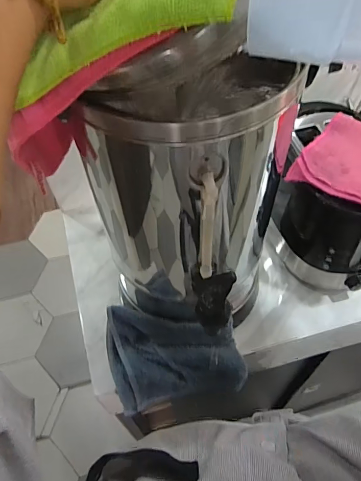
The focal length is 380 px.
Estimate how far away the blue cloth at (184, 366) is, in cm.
56.7
